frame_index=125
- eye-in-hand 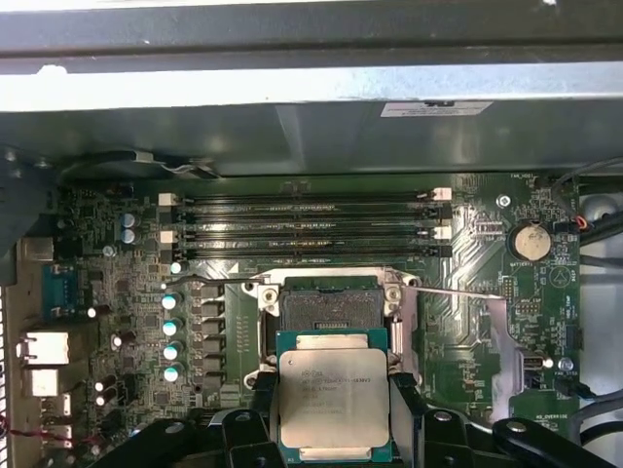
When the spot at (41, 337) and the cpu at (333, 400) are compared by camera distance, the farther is the spot at (41, 337).
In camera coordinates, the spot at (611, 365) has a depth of 233 millimeters.
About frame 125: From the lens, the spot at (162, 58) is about 73 millimeters away.
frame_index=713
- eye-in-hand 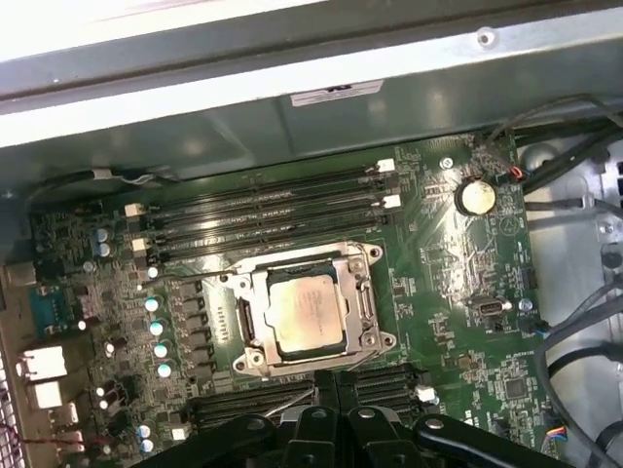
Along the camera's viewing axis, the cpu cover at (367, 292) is 232 millimeters out.
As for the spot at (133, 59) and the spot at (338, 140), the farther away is the spot at (338, 140).
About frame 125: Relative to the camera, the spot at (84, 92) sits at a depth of 74 millimeters.
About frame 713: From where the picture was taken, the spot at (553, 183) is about 252 millimeters away.
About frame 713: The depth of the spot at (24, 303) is 223 millimeters.
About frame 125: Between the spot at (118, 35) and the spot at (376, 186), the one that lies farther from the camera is the spot at (376, 186).
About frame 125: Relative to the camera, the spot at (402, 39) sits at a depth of 71 millimeters.
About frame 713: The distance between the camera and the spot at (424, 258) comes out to 238 millimeters.
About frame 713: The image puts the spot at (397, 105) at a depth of 153 millimeters.
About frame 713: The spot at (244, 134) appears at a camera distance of 160 millimeters.
